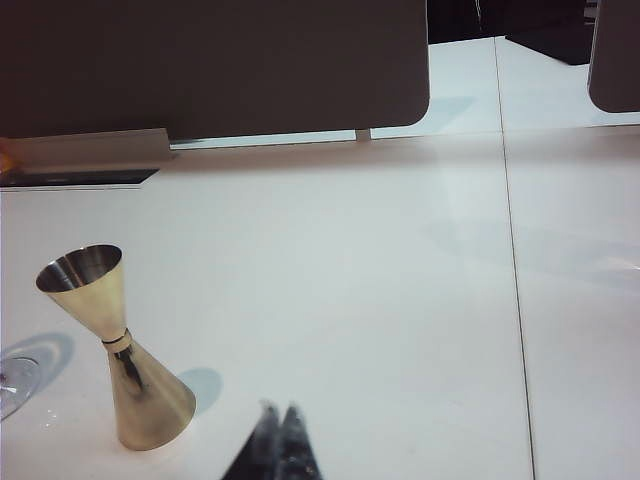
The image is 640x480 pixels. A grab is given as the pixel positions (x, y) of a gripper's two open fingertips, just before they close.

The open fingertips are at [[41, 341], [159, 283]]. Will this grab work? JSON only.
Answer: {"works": true}

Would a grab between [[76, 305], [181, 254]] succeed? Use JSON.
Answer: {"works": false, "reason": "finger_hits_object"}

